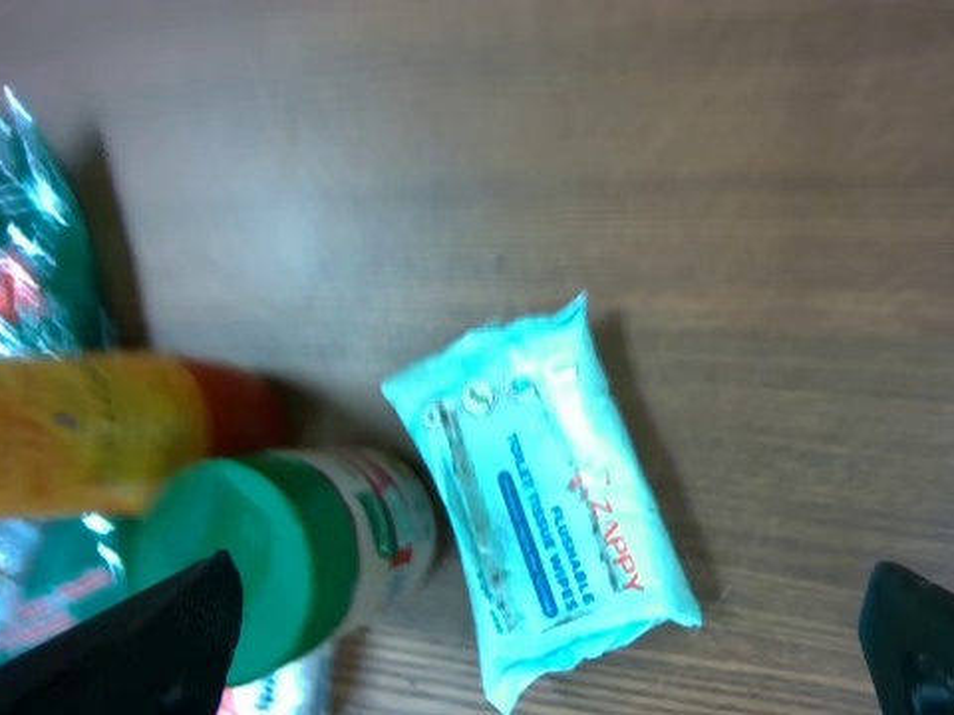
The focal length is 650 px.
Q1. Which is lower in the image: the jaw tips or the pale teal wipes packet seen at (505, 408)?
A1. the jaw tips

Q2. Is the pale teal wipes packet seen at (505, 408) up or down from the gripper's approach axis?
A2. down

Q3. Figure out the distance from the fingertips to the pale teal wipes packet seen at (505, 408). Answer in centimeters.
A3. 13.1 cm

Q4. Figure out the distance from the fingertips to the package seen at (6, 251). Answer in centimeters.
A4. 34.9 cm

